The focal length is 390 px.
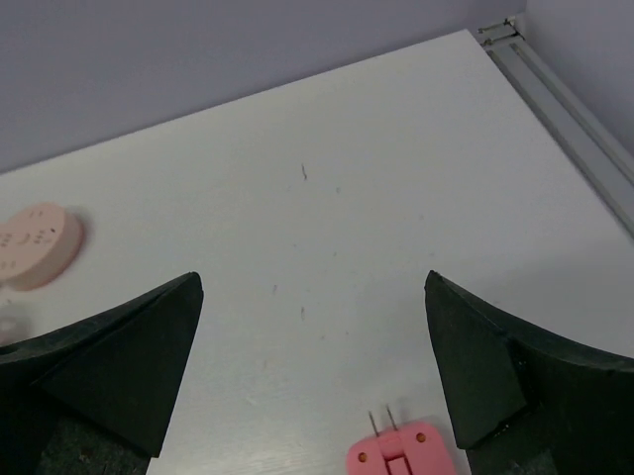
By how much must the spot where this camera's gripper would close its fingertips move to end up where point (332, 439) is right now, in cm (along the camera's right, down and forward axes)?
(1.1, 12.4, 12.1)

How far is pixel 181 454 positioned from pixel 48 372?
26.3 centimetres

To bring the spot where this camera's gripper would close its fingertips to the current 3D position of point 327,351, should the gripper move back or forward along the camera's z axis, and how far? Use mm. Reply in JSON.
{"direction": "forward", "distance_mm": 156}

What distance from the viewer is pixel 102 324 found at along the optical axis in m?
0.094

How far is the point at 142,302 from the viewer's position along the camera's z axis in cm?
11.0

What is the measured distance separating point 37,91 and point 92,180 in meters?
0.121

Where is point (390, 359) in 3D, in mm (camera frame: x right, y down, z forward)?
(49, 93, 291)

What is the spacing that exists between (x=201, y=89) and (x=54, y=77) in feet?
0.548

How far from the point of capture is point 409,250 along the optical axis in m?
0.338

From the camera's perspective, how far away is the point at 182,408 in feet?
1.001

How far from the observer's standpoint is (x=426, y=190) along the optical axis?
0.369 m

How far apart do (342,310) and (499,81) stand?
1.025 feet

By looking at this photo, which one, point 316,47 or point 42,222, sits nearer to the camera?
point 42,222

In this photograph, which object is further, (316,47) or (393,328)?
(316,47)

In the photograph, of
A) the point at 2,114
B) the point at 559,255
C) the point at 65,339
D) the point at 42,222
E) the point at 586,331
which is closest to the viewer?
the point at 65,339

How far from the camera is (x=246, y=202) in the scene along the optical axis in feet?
1.350

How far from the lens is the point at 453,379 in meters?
0.115

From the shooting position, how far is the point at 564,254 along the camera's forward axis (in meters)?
0.306

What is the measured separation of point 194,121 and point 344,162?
0.226 m

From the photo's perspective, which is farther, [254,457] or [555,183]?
[555,183]

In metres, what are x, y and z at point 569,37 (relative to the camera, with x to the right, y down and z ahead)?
(0.269, -0.219, 0.423)

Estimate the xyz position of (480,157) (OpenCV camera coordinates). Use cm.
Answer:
(15.1, -7.5, 37.6)

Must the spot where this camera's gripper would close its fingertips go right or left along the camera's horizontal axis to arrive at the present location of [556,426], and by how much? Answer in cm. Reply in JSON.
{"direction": "right", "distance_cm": 4.3}

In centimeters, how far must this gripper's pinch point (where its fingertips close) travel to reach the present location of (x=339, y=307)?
18.0

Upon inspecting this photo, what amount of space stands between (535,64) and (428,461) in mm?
443

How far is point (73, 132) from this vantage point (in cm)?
52.1

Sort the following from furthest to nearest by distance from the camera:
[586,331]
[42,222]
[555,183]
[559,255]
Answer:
[42,222], [555,183], [559,255], [586,331]
